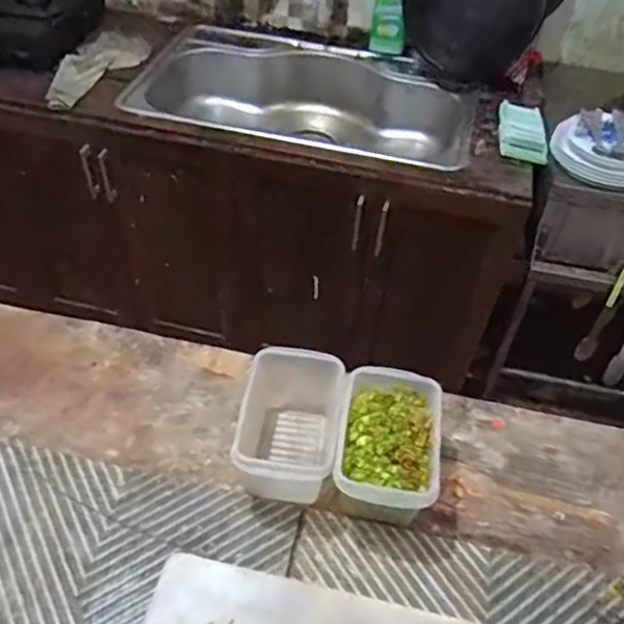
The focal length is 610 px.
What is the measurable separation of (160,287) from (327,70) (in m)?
0.774

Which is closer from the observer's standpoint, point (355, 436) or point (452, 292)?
point (355, 436)

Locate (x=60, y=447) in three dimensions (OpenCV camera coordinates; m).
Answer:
(-0.302, 0.163, 0.740)

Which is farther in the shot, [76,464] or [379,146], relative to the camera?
[379,146]

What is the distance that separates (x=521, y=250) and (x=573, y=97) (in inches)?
18.51

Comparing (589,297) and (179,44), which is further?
(179,44)

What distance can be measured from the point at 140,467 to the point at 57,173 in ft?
3.869

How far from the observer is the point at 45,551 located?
25.06 inches

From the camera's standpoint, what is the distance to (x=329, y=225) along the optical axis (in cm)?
148.9

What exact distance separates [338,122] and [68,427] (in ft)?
4.322

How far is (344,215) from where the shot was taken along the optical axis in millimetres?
1434

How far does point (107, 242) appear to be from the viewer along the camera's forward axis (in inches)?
67.32

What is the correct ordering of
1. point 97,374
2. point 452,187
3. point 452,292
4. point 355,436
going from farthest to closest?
1. point 452,292
2. point 452,187
3. point 97,374
4. point 355,436

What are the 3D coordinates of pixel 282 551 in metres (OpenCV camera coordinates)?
(-0.031, 0.254, 0.650)

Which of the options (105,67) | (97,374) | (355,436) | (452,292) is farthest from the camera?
(105,67)

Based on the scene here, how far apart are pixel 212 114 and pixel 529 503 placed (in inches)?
58.70

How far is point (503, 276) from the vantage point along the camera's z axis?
4.594ft

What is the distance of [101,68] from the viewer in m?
1.628

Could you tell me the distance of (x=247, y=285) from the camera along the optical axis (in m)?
1.680

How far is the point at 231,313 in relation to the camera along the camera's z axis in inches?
68.23

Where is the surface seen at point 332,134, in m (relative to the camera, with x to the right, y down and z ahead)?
(0.060, -0.526, 1.822)

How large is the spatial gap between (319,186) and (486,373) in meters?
0.750

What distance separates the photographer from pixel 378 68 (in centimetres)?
170.3
